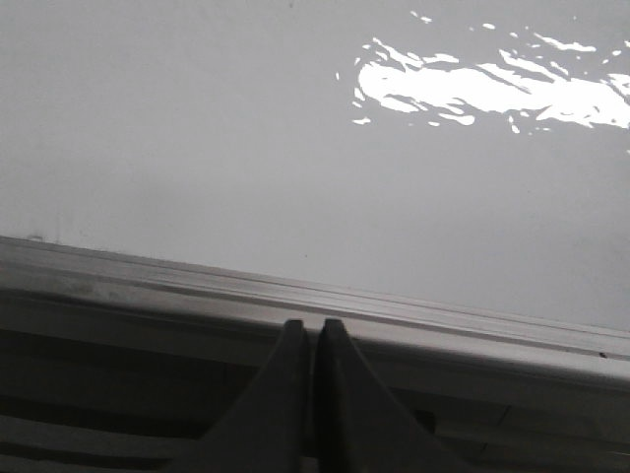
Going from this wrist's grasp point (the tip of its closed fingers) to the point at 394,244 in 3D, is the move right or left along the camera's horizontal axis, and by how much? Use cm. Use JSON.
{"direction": "right", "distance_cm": 3.1}

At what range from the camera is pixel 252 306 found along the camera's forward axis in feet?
0.593

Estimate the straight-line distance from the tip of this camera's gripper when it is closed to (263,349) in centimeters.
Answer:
6.8

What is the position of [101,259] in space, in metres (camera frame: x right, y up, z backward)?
(-0.081, -0.016, -0.185)

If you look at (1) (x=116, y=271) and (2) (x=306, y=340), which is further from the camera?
(1) (x=116, y=271)

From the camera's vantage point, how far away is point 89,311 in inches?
6.82

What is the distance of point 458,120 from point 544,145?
0.036 m

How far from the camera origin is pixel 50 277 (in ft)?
0.595

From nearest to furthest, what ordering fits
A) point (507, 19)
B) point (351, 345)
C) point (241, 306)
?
point (351, 345) < point (241, 306) < point (507, 19)

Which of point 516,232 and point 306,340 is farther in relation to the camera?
point 516,232

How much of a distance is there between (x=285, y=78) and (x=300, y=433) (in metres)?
0.155

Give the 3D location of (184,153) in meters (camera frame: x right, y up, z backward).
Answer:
(-0.052, 0.025, -0.194)

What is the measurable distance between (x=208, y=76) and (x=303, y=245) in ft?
0.260

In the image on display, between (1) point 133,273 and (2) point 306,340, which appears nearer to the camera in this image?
(2) point 306,340

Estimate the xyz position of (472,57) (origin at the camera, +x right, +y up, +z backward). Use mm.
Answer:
(65, 66, -202)

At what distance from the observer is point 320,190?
0.631 feet

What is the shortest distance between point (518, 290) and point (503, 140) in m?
0.060

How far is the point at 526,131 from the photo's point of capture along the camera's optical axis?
198mm

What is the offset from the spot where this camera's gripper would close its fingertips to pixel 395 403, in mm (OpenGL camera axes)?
(13, 3, 37)

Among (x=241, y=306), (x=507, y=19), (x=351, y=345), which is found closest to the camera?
(x=351, y=345)

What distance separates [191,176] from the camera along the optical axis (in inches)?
7.57

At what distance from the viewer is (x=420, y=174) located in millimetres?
194

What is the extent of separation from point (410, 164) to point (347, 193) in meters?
0.028

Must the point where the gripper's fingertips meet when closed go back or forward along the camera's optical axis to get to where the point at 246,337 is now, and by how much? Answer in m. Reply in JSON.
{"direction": "forward", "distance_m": 0.060}

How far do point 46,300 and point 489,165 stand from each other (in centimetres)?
17.3

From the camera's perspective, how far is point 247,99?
0.647 feet

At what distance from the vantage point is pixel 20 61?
197 millimetres
